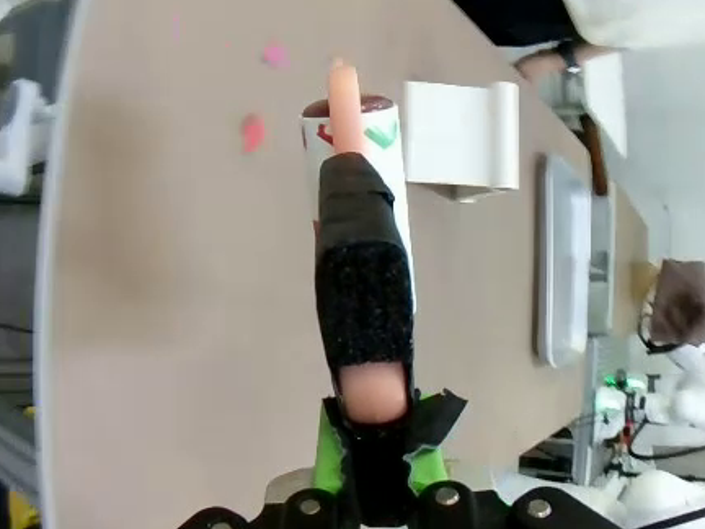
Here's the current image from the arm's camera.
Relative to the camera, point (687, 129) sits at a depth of one hundred forty-nine inches.
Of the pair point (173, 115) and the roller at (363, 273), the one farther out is point (173, 115).
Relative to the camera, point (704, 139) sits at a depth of one hundred forty-five inches.
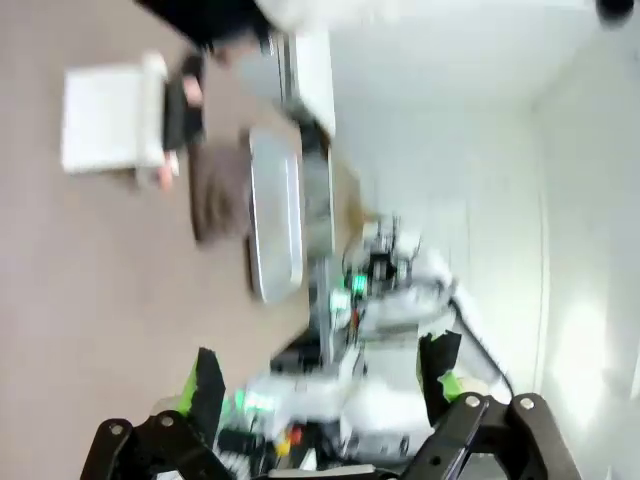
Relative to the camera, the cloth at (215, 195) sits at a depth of twenty-two inches.
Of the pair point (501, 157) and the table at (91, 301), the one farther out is point (501, 157).
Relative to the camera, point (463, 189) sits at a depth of one hundred forty-four inches.
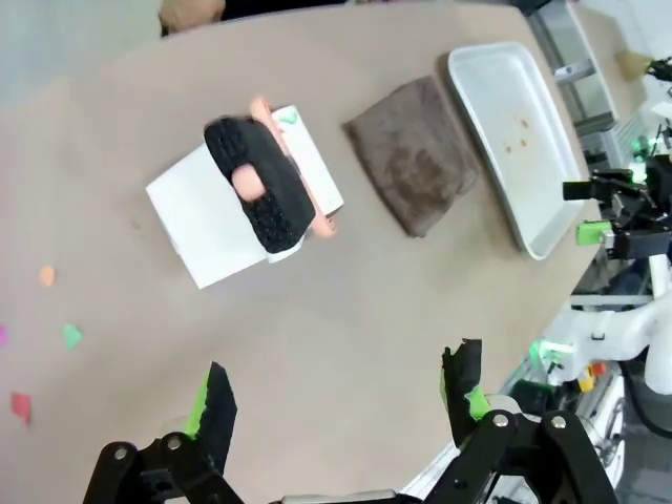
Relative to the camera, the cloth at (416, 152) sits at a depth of seventeen inches.
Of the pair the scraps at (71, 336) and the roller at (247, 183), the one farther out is the scraps.
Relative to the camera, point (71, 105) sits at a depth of ten inches.
